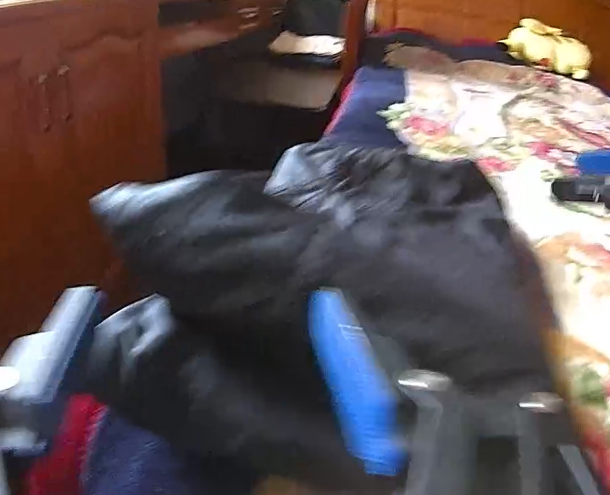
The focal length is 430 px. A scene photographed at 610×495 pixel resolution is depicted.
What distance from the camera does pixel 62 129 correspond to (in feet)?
2.100

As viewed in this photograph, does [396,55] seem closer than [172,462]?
No

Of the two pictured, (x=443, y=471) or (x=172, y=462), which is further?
(x=172, y=462)

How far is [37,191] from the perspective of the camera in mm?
618

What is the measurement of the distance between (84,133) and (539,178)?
800 millimetres

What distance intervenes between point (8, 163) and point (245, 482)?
603 mm

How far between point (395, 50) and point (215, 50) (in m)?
0.660

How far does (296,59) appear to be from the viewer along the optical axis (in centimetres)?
141.4

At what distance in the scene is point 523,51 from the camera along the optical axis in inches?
57.52

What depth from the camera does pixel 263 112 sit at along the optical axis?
4.182 ft

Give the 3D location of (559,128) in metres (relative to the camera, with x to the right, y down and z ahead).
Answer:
(0.658, -0.264, 0.913)

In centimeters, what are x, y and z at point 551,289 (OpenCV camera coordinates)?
(24.1, 4.6, 36.5)

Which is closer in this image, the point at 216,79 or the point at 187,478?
the point at 187,478

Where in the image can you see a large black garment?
(358, 238)

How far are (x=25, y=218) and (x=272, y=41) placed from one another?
4.084 feet

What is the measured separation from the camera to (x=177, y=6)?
1047 mm

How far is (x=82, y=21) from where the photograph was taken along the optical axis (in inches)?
23.88

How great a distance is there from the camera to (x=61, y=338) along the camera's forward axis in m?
0.083
